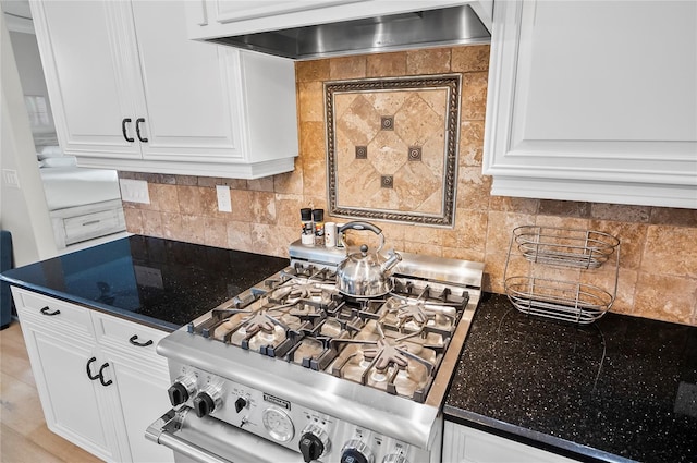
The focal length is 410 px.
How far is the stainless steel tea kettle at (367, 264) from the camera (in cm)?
131.4
